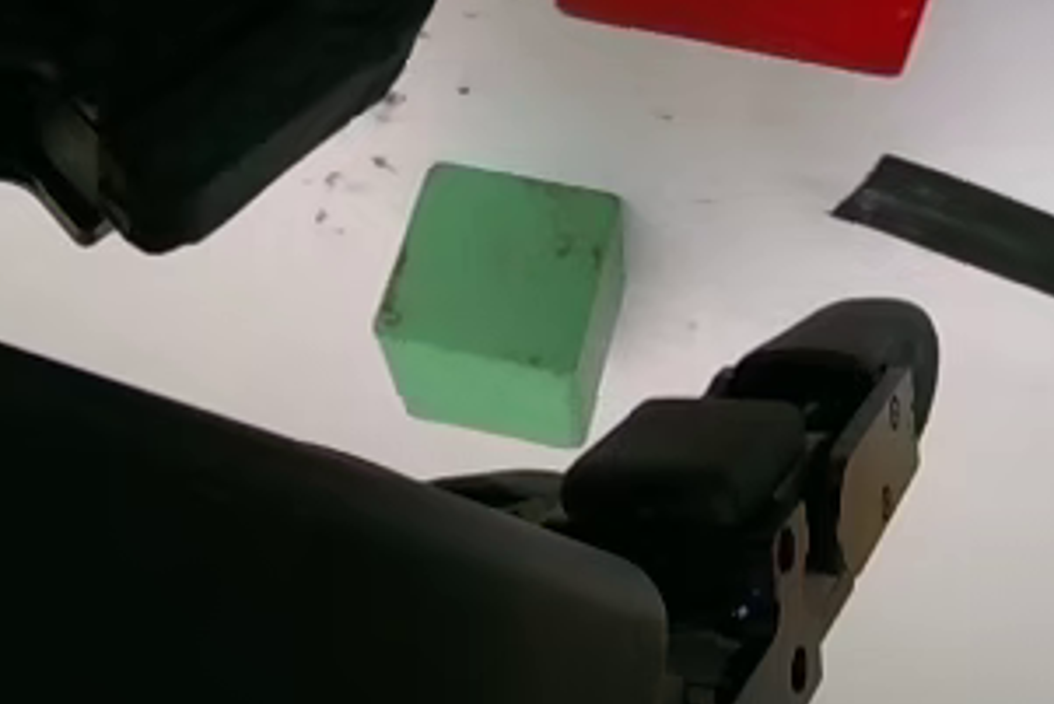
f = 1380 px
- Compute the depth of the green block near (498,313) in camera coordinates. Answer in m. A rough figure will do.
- ~0.31 meters
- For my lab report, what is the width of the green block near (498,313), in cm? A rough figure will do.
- ~5 centimeters
